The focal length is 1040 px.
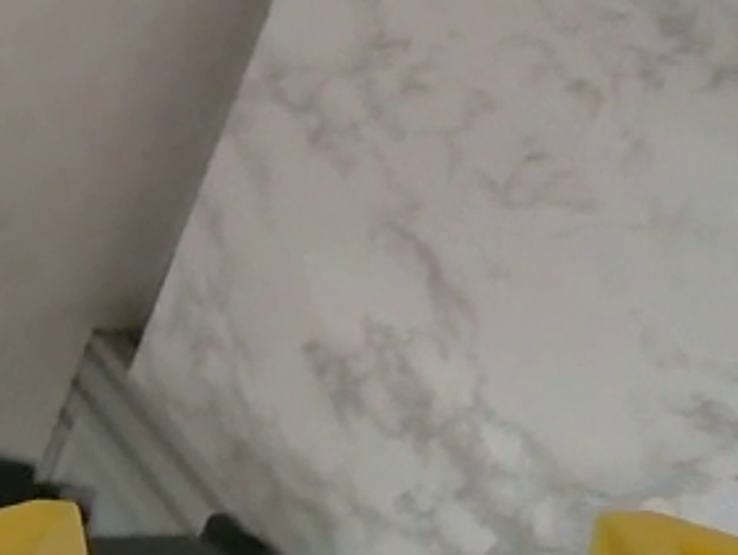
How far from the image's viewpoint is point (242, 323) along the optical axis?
2.260 feet

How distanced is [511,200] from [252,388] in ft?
0.749

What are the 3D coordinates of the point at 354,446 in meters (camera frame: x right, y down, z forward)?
(-0.009, 0.094, 0.601)

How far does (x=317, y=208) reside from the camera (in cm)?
64.6

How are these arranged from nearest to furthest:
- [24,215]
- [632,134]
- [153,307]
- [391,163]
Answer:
[632,134]
[391,163]
[24,215]
[153,307]

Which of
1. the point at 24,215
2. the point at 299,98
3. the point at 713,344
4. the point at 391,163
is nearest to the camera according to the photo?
the point at 713,344

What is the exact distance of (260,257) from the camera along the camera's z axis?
681 mm

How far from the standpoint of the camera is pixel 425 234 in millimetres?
580

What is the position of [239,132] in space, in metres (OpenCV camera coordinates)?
(-0.091, -0.102, 0.714)

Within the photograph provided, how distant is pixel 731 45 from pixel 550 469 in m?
0.214

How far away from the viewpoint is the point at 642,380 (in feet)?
1.563

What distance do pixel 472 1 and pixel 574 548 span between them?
0.957ft

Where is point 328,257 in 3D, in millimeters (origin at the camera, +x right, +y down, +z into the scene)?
(-25, -13, 634)

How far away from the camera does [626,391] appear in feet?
1.580

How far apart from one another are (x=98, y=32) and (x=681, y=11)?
406 millimetres

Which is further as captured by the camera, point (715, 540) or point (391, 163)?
point (391, 163)

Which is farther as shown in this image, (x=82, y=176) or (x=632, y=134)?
(x=82, y=176)

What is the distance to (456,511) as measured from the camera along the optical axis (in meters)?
0.543

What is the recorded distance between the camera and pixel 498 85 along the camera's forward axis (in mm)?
553

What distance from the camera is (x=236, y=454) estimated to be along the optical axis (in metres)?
0.675

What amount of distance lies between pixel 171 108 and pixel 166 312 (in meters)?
0.153

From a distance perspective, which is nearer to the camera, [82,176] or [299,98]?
[299,98]

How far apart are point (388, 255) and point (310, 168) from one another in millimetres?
95
